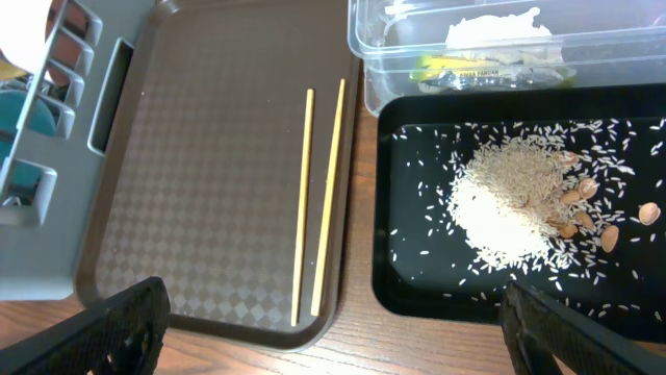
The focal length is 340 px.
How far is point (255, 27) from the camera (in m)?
0.413
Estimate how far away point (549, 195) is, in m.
0.286
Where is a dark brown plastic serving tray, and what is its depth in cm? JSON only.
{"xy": [193, 219], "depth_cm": 36.7}
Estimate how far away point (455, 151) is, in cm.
31.6
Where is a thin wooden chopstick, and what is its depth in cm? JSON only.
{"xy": [323, 251], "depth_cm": 31.8}
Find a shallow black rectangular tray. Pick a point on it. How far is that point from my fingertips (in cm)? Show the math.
Where the fingertips would meet: pixel (329, 310), depth ≈ 9.5 cm
Shallow black rectangular tray: pixel (412, 279), depth ≈ 29.8 cm
Ahead = object depth - fingertip depth = 29.8 - 9.5 = 20.3 cm
Right of the fingertips ≈ 7.3 cm
Down from the fingertips ≈ 4.8 cm
Distance = √(ahead² + right² + down²) = √(20.3² + 7.3² + 4.8²) = 22.1 cm
